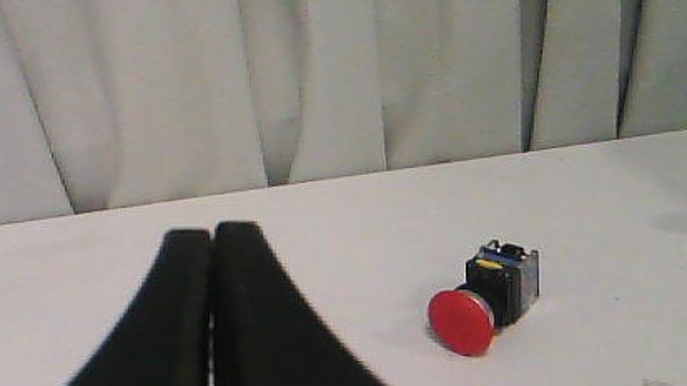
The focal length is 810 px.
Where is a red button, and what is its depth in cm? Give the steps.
Position in the image: (458, 315)
Opposite edges: (429, 322), (493, 322)
Apparent size = 493 − 429 = 64 px
True size ≈ 3.6 cm
Depth = focal length × true size / apparent size = 810 × 3.6 / 64 = 45.6 cm
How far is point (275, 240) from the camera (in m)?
0.61
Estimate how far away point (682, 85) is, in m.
0.69
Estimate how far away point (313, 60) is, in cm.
64.3
